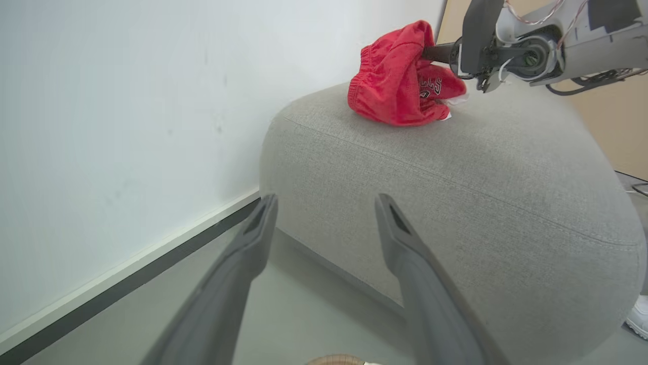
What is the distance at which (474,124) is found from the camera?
1.185 feet

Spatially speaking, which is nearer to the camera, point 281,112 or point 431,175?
point 431,175

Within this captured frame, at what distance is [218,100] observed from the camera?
1.509 ft

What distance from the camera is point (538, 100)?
0.482 metres

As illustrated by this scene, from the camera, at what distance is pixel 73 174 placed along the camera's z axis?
323 millimetres

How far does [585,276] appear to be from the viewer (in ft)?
0.799

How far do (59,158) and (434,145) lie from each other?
0.498m

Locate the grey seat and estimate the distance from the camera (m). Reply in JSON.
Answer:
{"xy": [455, 178], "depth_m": 0.297}

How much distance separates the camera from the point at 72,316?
14.86 inches

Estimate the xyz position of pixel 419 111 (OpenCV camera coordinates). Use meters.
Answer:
(0.125, -0.110, 0.325)

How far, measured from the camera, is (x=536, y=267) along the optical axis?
260mm

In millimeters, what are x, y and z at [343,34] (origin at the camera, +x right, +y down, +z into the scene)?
(49, -446, 678)

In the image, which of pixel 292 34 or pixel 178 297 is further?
pixel 292 34

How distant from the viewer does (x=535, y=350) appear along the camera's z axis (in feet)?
0.962

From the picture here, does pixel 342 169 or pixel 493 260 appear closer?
pixel 493 260

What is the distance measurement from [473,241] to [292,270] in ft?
1.209

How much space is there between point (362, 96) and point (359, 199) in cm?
14.2

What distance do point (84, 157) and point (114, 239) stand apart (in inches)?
5.86
